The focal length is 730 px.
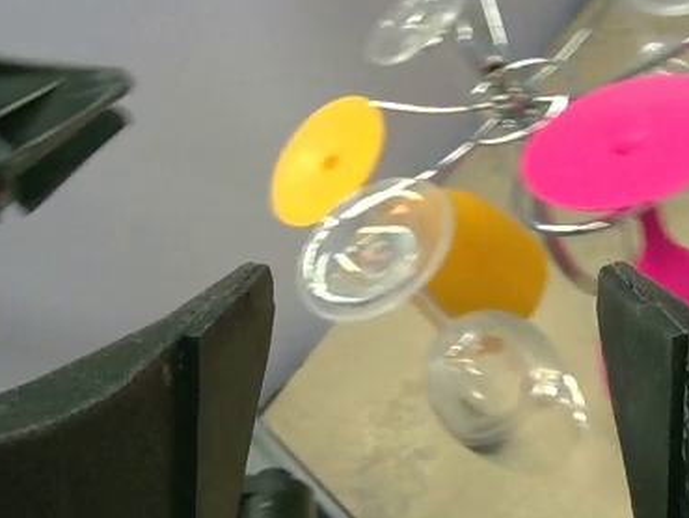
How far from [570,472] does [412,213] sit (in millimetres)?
349

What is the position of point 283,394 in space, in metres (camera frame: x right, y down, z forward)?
(-0.064, 0.148, 0.839)

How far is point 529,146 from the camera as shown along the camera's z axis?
260 mm

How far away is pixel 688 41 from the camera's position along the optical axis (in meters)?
0.25

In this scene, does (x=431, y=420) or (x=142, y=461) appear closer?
(x=142, y=461)

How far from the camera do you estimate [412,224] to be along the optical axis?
0.29m

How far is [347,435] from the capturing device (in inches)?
28.99

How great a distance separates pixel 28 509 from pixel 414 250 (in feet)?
0.74

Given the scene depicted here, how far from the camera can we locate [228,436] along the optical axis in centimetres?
12.4

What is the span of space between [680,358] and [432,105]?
2.723 ft

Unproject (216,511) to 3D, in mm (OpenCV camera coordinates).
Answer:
(-19, 39, 120)

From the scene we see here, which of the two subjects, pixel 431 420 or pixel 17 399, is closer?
pixel 17 399

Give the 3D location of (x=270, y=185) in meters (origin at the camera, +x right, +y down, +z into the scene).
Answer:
(-0.079, -0.082, 0.824)

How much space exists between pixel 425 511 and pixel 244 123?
0.43 m

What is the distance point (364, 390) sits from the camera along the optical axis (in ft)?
2.49

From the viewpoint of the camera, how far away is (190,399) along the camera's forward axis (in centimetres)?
10.6

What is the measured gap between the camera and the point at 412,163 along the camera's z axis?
0.91 m

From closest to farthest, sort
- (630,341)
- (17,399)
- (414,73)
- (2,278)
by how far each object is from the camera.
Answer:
(17,399) < (630,341) < (2,278) < (414,73)

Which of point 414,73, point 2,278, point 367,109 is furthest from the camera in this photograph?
point 414,73

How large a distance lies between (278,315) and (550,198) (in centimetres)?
65.4

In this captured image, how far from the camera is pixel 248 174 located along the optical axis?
0.81 m

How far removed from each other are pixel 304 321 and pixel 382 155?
525mm

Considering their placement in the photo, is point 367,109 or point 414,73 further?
point 414,73
